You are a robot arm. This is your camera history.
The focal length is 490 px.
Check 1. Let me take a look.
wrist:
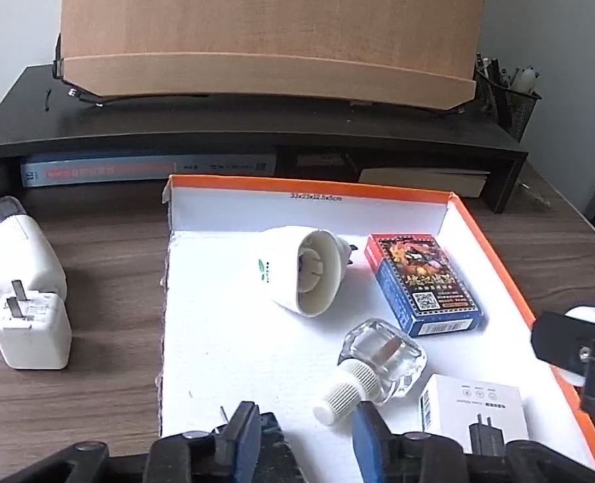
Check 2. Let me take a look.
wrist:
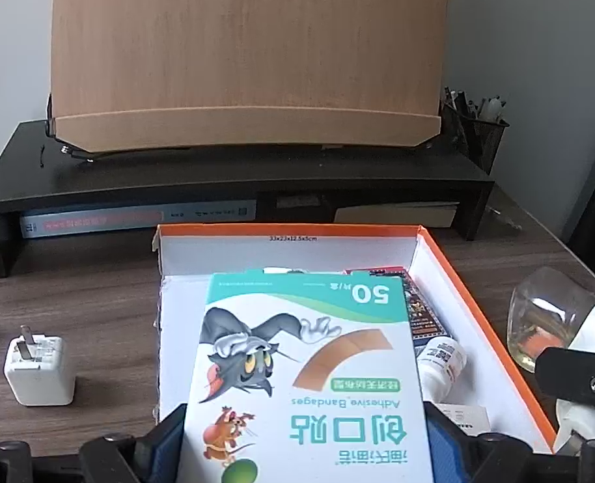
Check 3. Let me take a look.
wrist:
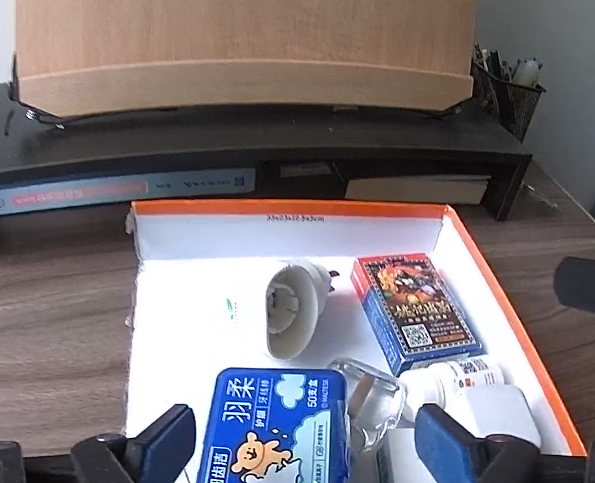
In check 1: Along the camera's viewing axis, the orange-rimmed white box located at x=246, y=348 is 28.9 cm out.
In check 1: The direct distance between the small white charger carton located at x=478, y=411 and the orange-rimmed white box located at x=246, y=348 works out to 14.2 cm.
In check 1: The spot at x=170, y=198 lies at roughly 35.1 cm from the camera.
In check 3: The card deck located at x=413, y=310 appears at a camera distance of 30.0 cm.
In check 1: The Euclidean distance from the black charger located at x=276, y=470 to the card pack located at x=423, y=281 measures 18.0 cm.
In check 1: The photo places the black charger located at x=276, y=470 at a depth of 20.7 cm.
